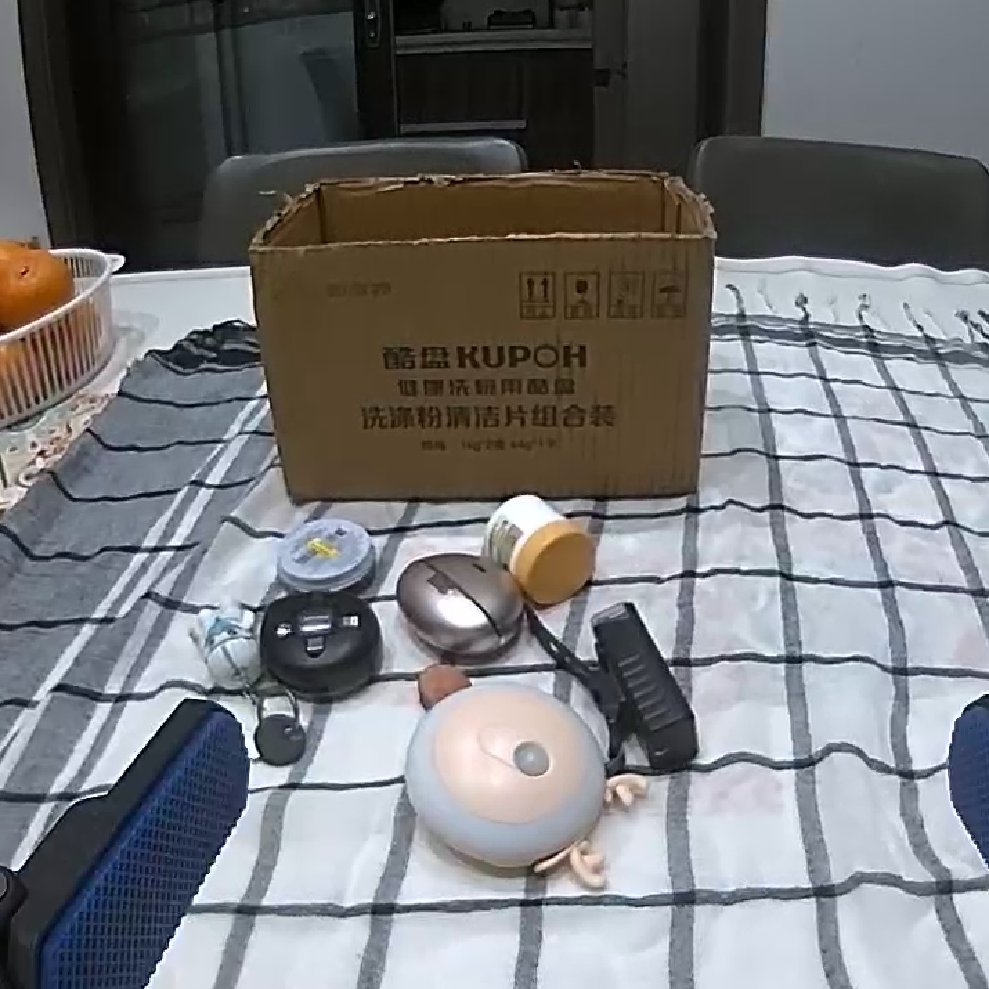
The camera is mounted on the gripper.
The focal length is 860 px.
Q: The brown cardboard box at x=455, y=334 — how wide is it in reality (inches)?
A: 8.9 in
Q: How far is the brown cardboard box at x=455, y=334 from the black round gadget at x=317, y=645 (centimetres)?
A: 16.5 cm
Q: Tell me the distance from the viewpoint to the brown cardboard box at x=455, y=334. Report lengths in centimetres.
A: 41.3 cm
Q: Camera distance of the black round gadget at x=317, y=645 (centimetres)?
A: 33.8 cm
